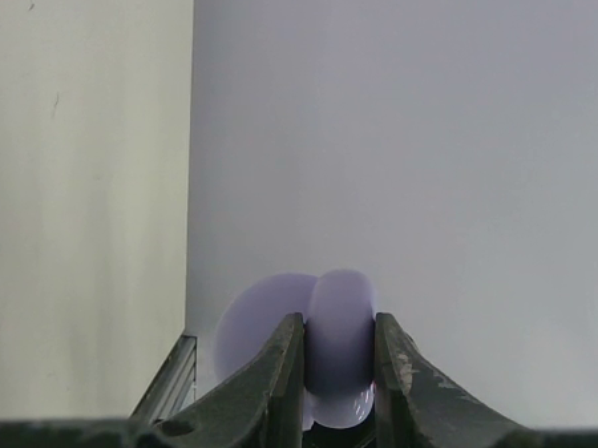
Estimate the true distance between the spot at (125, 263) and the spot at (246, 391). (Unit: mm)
~435 millimetres
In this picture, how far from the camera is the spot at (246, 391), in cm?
~8.9 centimetres
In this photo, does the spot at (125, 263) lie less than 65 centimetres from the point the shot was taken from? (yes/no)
yes
